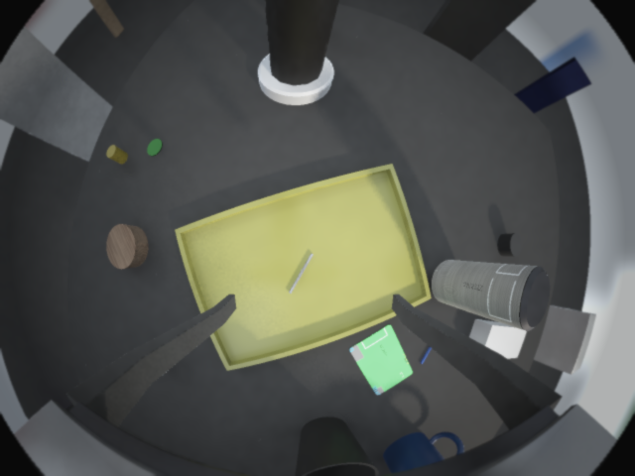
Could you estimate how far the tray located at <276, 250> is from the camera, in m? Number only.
0.217
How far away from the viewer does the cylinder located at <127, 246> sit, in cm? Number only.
17.5
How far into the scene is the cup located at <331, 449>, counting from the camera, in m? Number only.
0.154
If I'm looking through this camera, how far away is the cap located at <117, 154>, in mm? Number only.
178
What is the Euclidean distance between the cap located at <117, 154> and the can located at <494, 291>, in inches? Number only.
16.1
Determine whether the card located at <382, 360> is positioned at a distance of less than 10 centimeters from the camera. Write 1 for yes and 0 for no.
0
